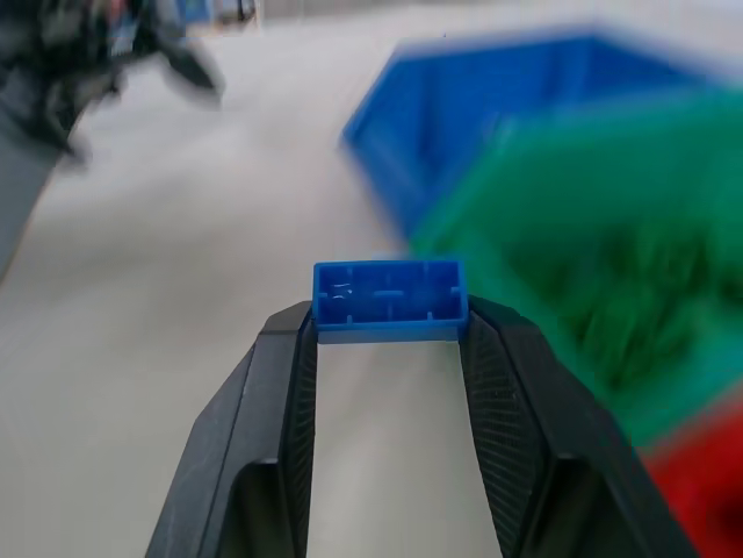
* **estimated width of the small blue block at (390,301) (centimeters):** 1.7
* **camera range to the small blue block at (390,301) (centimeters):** 9.7
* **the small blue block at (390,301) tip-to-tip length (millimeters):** 32
